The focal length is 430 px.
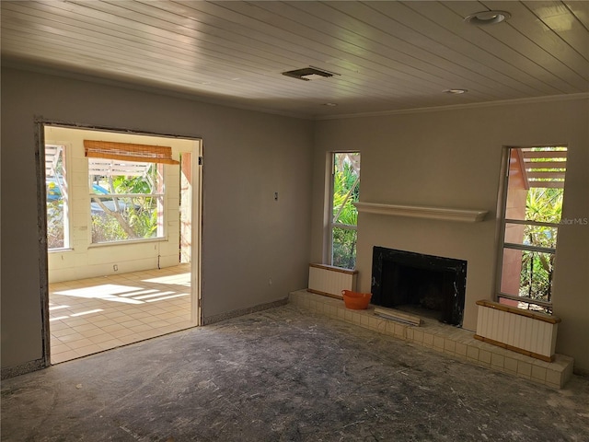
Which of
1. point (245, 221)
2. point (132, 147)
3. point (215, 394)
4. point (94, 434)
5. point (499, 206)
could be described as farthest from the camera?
point (132, 147)

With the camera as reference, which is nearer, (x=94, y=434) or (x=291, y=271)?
(x=94, y=434)

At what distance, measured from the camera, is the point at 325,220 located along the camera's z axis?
568 centimetres

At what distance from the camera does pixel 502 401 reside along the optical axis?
3.25 metres

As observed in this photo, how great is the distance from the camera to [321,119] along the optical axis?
5.55m

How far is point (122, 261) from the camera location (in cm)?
722

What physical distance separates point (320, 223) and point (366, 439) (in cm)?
328

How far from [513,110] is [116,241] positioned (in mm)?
6068

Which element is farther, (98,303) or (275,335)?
(98,303)

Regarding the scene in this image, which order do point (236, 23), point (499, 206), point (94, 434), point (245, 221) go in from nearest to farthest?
point (236, 23) → point (94, 434) → point (499, 206) → point (245, 221)

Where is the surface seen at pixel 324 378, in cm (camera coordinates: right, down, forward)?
(25, 129, 354)

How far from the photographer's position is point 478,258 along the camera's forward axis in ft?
14.0

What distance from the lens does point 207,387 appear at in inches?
132

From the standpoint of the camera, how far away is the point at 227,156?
15.5 ft

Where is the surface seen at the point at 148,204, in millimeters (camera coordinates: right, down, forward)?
(-2606, -288, 7707)

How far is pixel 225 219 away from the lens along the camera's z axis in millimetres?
4777

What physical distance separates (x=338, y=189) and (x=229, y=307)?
2.04 m

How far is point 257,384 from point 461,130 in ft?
10.2

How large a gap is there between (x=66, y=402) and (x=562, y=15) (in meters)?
3.75

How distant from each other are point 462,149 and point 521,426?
2.56 metres

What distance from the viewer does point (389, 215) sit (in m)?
4.88

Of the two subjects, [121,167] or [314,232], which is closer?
[314,232]

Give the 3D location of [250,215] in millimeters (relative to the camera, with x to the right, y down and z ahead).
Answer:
(-511, -59, 5039)
